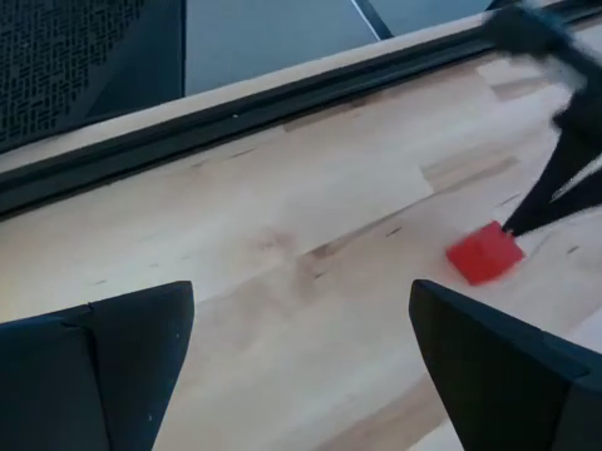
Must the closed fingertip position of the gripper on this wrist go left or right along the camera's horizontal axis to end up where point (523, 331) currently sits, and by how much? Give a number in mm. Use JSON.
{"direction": "right", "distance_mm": 40}

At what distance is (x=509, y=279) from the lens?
0.310 m

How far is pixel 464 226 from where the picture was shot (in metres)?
0.316

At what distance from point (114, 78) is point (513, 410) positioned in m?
0.674

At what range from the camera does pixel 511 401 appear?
72 mm

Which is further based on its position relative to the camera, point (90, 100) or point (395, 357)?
point (90, 100)

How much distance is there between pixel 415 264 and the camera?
0.960 ft

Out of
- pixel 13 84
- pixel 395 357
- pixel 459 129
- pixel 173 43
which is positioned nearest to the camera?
pixel 395 357

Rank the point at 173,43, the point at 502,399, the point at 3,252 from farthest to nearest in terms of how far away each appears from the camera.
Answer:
the point at 173,43, the point at 3,252, the point at 502,399

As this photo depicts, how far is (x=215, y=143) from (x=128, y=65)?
0.456 metres

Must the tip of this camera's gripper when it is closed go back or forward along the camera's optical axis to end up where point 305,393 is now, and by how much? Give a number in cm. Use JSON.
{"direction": "forward", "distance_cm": 13.1}

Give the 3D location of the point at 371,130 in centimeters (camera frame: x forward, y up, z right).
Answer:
(32.6, 7.4, 5.5)

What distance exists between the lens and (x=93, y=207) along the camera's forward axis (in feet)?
0.805

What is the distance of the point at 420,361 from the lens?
0.268 m

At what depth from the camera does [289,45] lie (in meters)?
1.444

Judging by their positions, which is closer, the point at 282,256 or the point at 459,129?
the point at 282,256

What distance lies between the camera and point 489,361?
0.252ft

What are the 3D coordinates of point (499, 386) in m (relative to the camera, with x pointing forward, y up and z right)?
(0.074, -0.029, 0.035)

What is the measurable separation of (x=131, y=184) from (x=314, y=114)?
5.80 inches

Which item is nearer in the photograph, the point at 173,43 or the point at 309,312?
the point at 309,312

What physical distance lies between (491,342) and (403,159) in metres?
0.262

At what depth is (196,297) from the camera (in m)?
0.243

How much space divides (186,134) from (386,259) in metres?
0.163

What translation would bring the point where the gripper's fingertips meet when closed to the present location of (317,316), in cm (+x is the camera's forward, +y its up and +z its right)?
(15.0, -3.8, 1.0)

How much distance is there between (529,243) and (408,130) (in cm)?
12.7

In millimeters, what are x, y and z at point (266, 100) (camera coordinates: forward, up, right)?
(295, 91, -26)

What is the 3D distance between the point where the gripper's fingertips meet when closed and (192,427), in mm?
154
